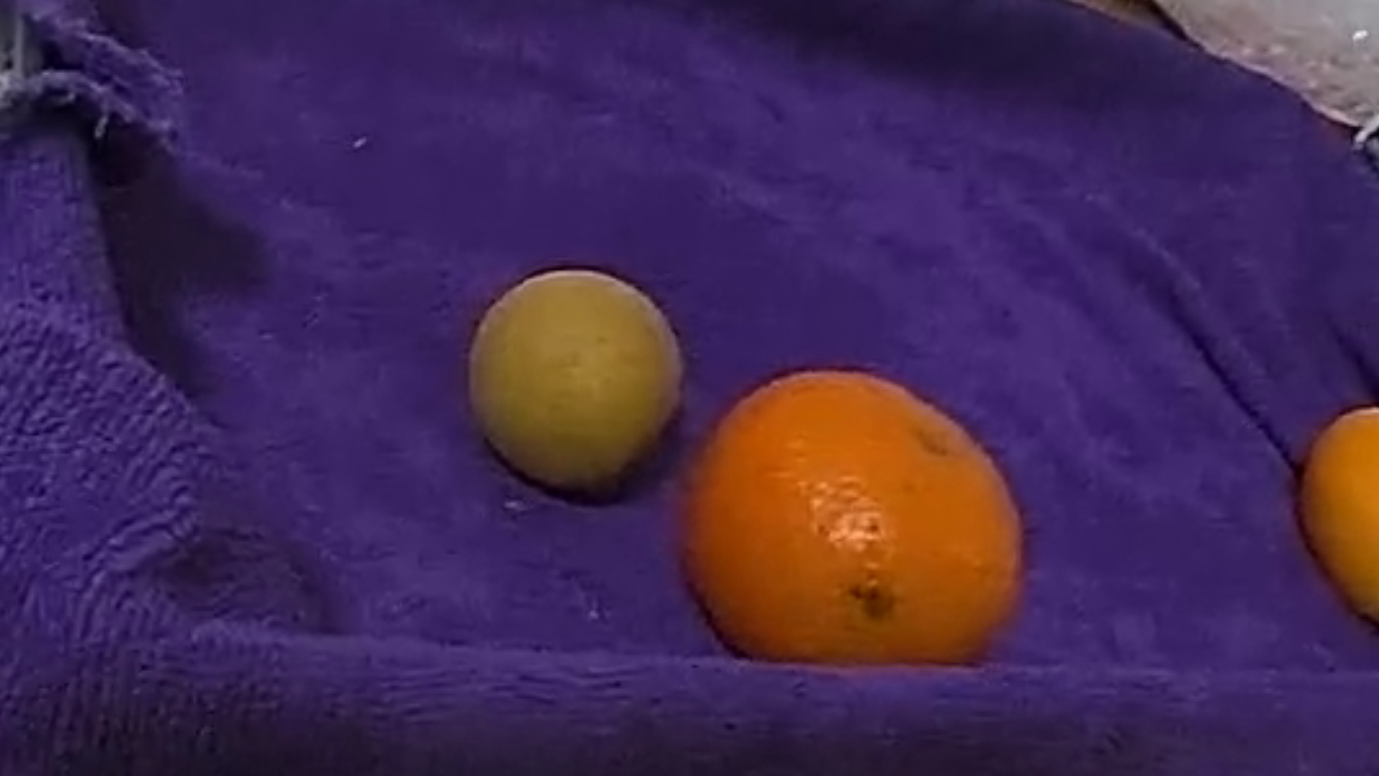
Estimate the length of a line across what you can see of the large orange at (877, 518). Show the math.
Physical span ≈ 4.0 cm
Edges: (684, 518), (1016, 518)
Span in the image = 1016 − 684 = 332 px
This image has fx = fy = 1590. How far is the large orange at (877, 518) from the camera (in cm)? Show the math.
Distance = focal length × physical span ÷ span in the image = 1590 × 4.0 ÷ 332 = 19.2 cm
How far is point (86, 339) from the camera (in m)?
0.130
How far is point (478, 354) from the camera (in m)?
0.196
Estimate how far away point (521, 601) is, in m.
0.185
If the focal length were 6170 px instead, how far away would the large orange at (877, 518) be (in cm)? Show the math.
Distance = focal length × physical span ÷ span in the image = 6170 × 4.0 ÷ 332 = 74.3 cm
